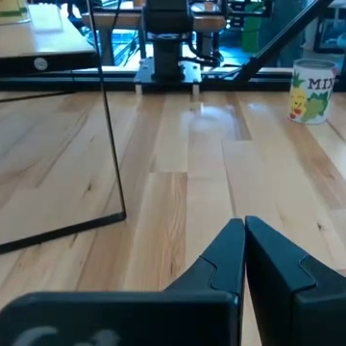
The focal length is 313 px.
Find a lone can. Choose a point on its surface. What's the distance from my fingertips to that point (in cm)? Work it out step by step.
Where the fingertips would meet: pixel (242, 231), depth ≈ 11.0 cm
Lone can: pixel (313, 91), depth ≈ 44.8 cm
Forward = object depth - fingertip depth = 44.8 - 11.0 = 33.8 cm
Right of the fingertips ≈ 13.5 cm
Down from the fingertips ≈ -14.1 cm
Distance = √(forward² + right² + down²) = √(33.8² + 13.5² + (-14.1)²) = 39.0 cm
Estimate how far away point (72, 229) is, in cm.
27.0
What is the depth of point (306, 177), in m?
0.351
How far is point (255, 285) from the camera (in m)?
0.088
